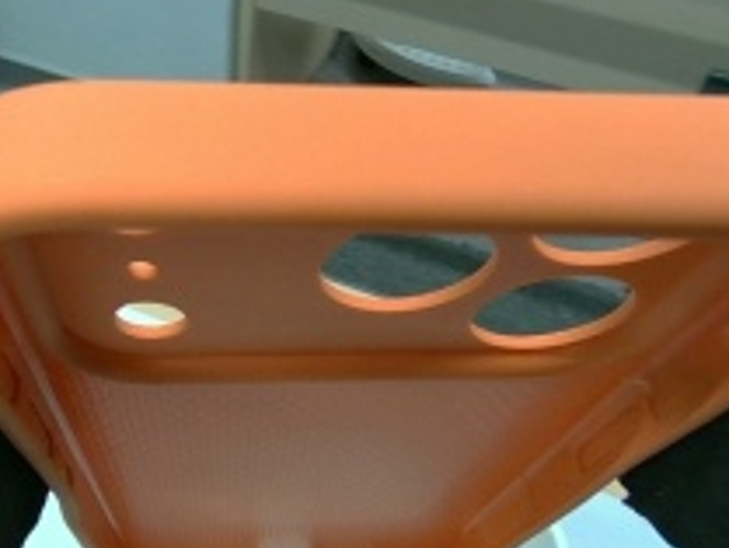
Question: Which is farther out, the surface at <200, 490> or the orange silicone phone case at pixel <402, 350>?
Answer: the surface at <200, 490>

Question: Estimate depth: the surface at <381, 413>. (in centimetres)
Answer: 8.6 cm

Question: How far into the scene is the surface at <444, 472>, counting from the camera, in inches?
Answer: 4.3 in

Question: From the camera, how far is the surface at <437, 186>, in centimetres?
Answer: 4.8 cm

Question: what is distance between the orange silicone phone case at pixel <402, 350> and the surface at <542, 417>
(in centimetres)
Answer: 2.4 cm

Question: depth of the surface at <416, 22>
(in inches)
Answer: 54.2 in

